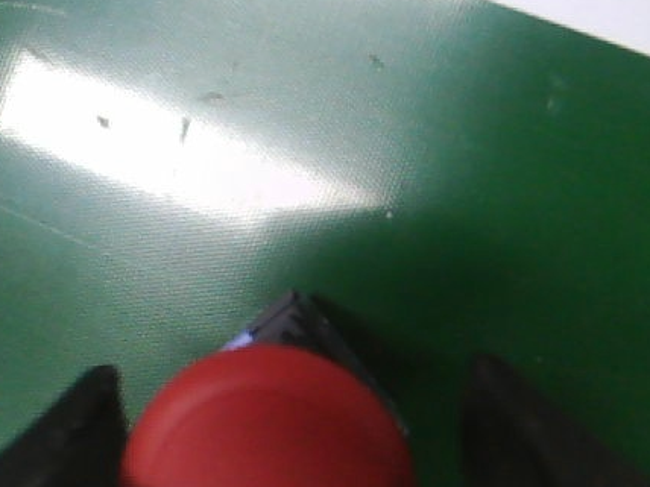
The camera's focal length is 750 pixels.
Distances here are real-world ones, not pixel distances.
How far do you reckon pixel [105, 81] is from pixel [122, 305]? 5.2 cm
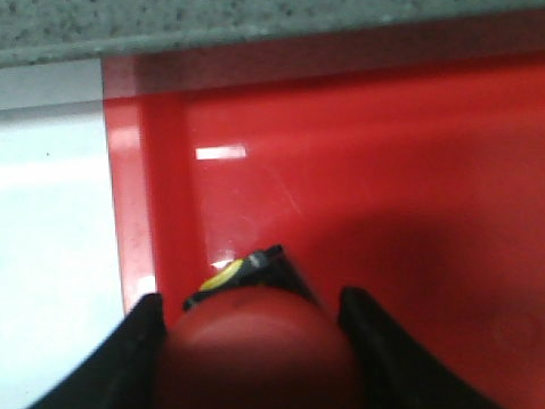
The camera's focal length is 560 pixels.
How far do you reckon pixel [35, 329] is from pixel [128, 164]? 8.0 cm
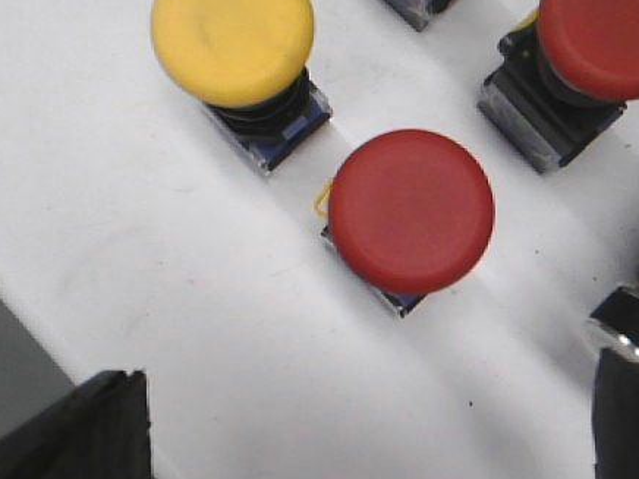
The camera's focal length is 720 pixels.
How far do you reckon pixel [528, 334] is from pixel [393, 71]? 9.9 cm
